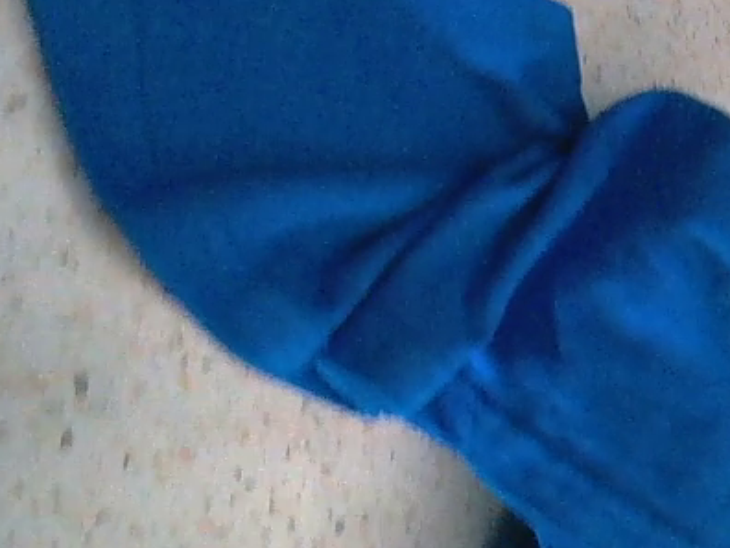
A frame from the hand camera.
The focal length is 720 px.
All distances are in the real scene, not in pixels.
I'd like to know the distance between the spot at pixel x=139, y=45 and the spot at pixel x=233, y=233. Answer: I'd say 0.043 meters.
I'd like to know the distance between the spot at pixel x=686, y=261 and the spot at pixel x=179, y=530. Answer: I'd say 0.142 meters.
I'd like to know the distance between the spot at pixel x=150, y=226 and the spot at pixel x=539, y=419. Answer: I'd say 0.107 meters.
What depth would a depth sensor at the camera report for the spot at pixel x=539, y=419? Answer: 0.186 meters or so.
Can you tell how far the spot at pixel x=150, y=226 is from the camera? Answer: Depth: 0.158 meters.
